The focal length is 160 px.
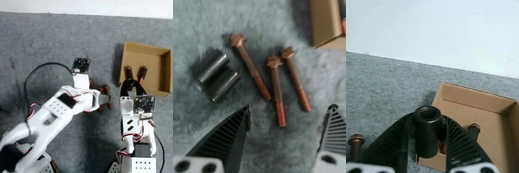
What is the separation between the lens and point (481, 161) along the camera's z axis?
3.07 inches

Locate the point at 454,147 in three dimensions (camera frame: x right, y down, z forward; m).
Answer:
(0.012, 0.033, 0.089)

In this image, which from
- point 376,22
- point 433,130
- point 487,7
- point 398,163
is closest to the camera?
point 398,163

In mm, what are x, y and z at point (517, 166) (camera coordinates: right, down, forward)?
(124, 116, 235)

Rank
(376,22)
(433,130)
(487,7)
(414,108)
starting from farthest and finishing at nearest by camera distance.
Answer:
1. (376,22)
2. (487,7)
3. (414,108)
4. (433,130)

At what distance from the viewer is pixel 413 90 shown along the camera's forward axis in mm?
352

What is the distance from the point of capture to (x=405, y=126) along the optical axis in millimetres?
107

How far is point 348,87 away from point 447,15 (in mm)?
274

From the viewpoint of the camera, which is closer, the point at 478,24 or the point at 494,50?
the point at 478,24

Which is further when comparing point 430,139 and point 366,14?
point 366,14

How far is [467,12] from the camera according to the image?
38.6 cm

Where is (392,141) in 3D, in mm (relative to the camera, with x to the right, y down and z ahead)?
(-23, 31, 93)

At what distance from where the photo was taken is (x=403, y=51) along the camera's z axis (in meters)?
0.449

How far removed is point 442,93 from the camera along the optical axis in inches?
12.80

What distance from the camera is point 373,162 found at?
0.078 metres

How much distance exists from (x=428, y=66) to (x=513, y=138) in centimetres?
27.2

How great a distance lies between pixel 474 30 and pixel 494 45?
0.066 metres

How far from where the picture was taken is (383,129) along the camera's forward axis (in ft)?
0.844

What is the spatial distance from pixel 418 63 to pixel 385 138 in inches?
14.88

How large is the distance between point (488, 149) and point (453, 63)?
0.875ft

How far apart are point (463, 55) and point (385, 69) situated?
0.212m

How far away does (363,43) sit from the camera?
44.4 cm
